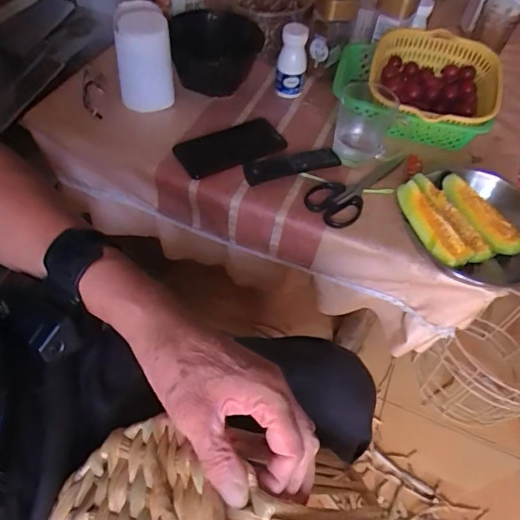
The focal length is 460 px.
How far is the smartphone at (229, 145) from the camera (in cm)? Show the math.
Edges: (181, 165), (278, 131)
True span parallel to the image plane ≈ 15.6 cm
Apparent span = √((278 - 181)² + (165 - 131)²) = 103 px
Distance = focal length · true span / apparent span = 460 · 15.6 / 103 = 69.7 cm
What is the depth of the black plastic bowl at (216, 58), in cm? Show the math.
Edges: (170, 43), (264, 43)
True span parallel to the image plane ≈ 15.8 cm
Apparent span = 264 - 170 = 94 px
Distance = focal length · true span / apparent span = 460 · 15.8 / 94 = 77.3 cm
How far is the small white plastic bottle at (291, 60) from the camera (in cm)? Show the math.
Edges: (297, 22), (286, 98)
True span parallel to the image plane ≈ 12.7 cm
Apparent span = √((297 - 286)² + (98 - 22)²) = 77 px
Distance = focal length · true span / apparent span = 460 · 12.7 / 77 = 75.9 cm
